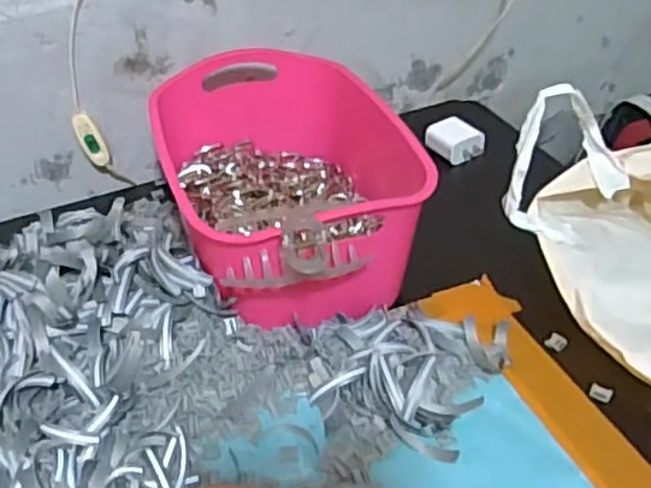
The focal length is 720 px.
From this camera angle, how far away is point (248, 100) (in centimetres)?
71.2

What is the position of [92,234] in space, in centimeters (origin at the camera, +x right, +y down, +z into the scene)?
(-19.7, -0.8, 58.8)

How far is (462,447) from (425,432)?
0.084ft

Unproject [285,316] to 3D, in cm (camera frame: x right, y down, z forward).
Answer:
(-3.2, 5.4, 54.6)

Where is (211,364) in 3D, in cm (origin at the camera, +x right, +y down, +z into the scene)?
(-8.7, 8.9, 53.4)

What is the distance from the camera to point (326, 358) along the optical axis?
550 mm

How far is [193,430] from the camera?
1.669ft

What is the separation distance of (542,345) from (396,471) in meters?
0.167

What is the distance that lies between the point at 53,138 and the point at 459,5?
0.462 metres

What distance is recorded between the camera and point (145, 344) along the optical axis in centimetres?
52.5

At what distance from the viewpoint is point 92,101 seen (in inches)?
27.27

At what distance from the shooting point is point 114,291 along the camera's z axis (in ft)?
1.750

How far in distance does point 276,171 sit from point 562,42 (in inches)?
17.22

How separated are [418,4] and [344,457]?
1.666 ft

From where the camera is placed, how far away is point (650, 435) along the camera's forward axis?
0.524 metres

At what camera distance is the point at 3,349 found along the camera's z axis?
0.492 meters

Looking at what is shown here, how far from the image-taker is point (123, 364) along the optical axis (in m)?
0.512
